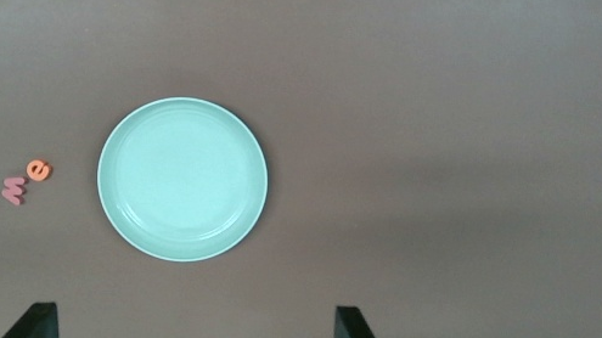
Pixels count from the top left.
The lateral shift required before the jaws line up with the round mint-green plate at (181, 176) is 4.6 centimetres to the left.
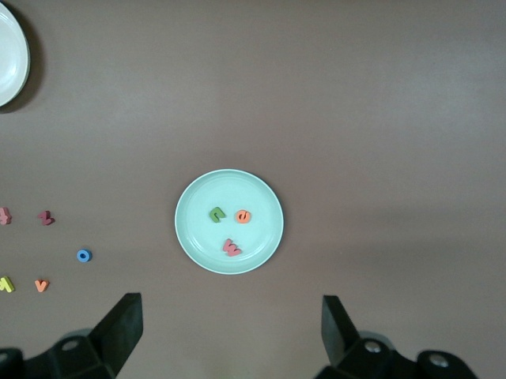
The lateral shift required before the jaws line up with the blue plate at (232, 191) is 2.6 centimetres to the left.
